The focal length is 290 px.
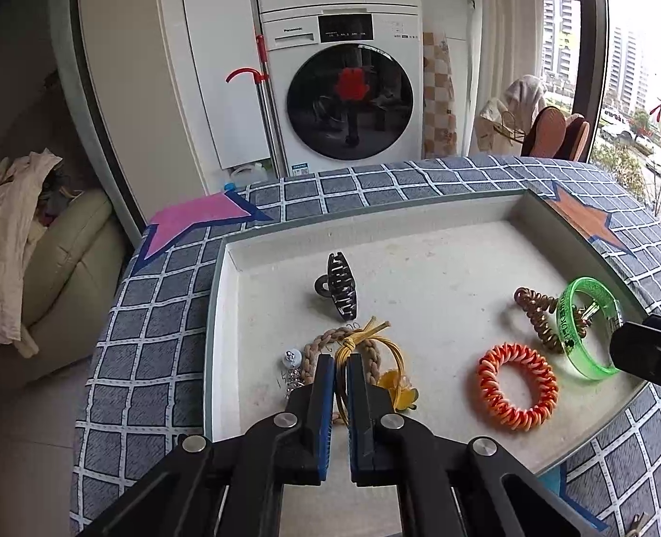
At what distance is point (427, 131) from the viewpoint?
1.17 metres

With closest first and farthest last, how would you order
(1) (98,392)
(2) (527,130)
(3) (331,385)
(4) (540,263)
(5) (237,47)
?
(3) (331,385)
(1) (98,392)
(4) (540,263)
(2) (527,130)
(5) (237,47)

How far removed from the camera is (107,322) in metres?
0.22

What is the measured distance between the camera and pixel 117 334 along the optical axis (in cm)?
20.6

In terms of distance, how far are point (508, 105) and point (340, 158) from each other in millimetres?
692

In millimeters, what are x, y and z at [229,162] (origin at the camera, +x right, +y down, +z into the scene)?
(-416, -442, 1113)

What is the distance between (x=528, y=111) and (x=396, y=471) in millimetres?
1024

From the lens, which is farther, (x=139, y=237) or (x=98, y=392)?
(x=139, y=237)

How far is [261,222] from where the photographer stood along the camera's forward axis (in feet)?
0.97

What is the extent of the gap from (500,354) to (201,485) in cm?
15.9

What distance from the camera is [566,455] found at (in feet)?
0.33

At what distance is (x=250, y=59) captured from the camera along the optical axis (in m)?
0.85

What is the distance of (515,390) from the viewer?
136mm

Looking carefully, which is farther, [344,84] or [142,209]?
[344,84]

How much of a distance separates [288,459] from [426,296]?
15.9 centimetres

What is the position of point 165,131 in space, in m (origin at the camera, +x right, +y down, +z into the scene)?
(-0.480, -0.405, 0.695)

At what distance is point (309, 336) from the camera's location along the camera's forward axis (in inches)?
7.26

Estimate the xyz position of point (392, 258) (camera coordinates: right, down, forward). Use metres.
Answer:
(0.048, -0.008, 0.227)

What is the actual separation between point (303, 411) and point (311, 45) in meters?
1.12

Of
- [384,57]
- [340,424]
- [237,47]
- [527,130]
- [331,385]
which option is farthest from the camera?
[384,57]

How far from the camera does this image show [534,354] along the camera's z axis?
13.9cm

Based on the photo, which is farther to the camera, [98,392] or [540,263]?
[540,263]

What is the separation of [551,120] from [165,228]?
0.93 metres
